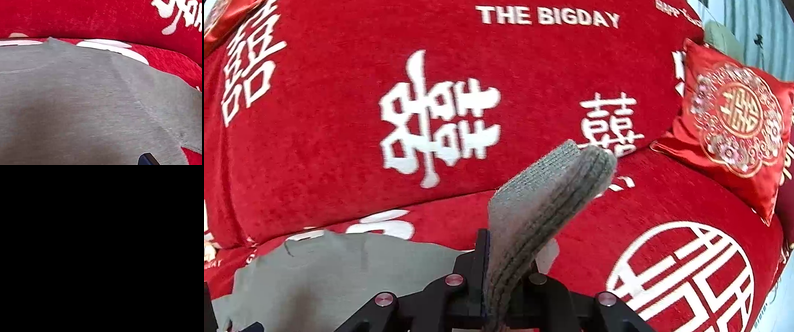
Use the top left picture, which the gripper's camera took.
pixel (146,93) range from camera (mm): 244
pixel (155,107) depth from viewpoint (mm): 229
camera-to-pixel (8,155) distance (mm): 141
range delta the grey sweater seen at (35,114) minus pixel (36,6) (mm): -68
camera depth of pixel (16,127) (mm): 166
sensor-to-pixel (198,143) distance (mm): 210
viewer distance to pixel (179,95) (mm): 262
